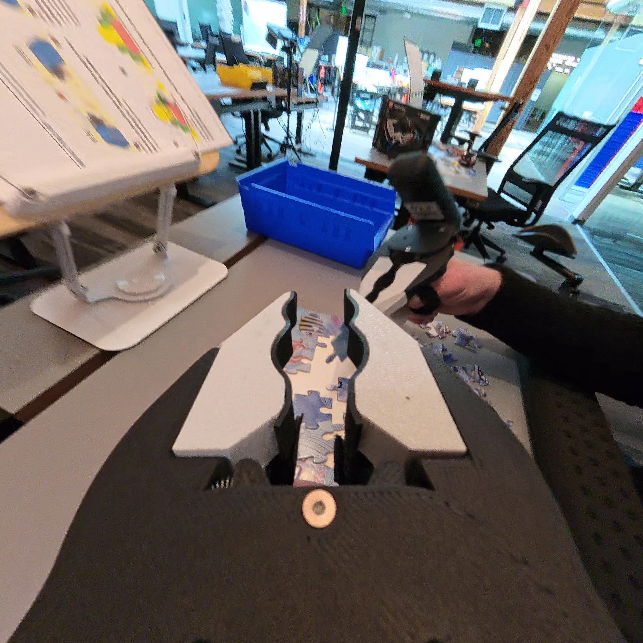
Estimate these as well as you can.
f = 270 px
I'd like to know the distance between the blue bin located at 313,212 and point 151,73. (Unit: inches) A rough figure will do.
11 inches

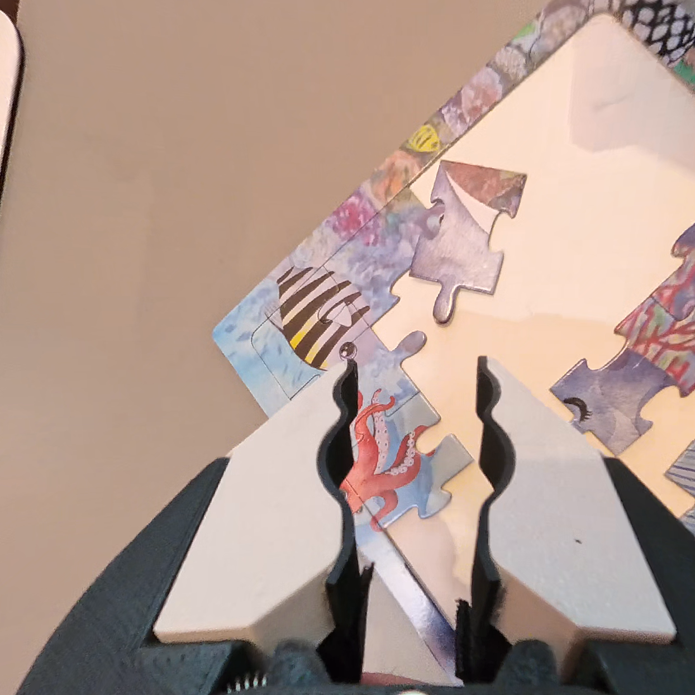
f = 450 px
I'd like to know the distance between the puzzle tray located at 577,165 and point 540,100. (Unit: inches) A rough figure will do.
1 inch

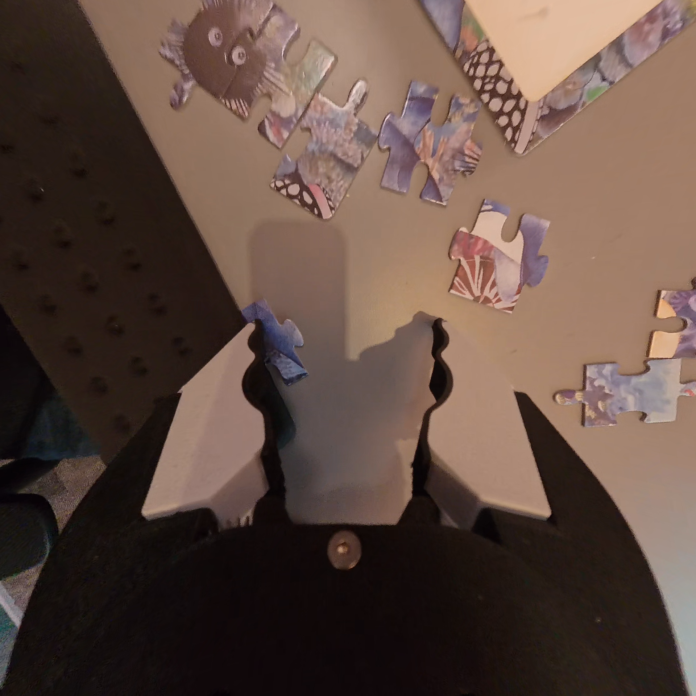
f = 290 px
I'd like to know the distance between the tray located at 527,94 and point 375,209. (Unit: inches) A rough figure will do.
3 inches

